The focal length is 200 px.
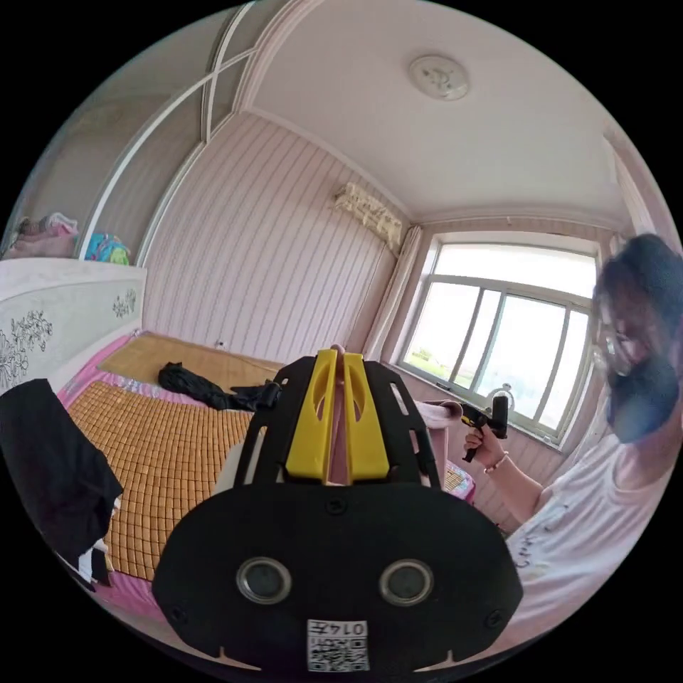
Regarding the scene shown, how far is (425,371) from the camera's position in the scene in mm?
2459

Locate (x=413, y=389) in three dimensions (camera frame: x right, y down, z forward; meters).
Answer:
(0.841, 0.518, 2.368)

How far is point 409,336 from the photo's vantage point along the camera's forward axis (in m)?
2.79

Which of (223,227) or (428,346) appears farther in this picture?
(428,346)

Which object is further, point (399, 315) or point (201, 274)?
point (399, 315)

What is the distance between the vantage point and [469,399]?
6.200ft

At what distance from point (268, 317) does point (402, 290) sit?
6.101ft

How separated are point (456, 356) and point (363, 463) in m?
2.54

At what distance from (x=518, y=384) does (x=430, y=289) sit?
1750mm

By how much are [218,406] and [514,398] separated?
99.62 inches

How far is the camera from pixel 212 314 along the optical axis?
1.84 m

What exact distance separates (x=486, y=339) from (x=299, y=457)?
250.4 centimetres

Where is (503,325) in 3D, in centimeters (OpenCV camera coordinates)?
(179.3, -25.1, 184.3)

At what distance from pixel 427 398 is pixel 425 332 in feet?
3.10

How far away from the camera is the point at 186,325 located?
1.71 m

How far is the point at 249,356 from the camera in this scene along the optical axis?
86.66 inches

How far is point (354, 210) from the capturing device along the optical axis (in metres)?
2.14

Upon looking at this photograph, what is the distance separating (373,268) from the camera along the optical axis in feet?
8.88

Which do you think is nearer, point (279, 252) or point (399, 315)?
point (279, 252)

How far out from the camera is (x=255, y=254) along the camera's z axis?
1.88 metres

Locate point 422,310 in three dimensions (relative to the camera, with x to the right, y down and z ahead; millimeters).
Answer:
(1102, -530, 2710)
